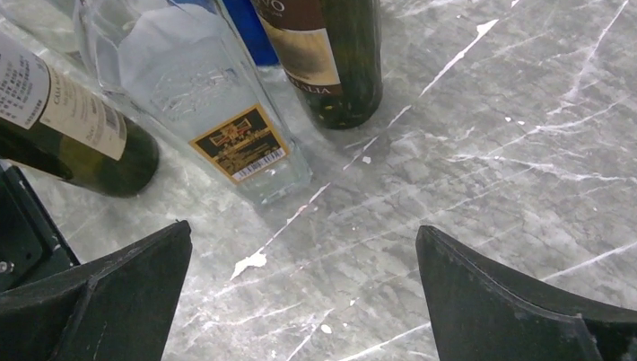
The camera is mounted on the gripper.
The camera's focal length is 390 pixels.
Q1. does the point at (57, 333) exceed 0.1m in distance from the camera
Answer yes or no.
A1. No.

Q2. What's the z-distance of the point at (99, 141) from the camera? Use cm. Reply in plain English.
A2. The z-distance from the camera to the point at (99, 141) is 29.9cm.

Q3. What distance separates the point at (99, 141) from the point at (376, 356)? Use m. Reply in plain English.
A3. The real-world distance between the point at (99, 141) and the point at (376, 356) is approximately 0.268m.

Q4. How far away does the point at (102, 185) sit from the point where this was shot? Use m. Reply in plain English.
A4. The distance from the camera to the point at (102, 185) is 0.331m.

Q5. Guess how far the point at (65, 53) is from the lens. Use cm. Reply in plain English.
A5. The range from the camera to the point at (65, 53) is 31.8cm.

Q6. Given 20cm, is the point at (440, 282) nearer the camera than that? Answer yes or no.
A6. Yes.

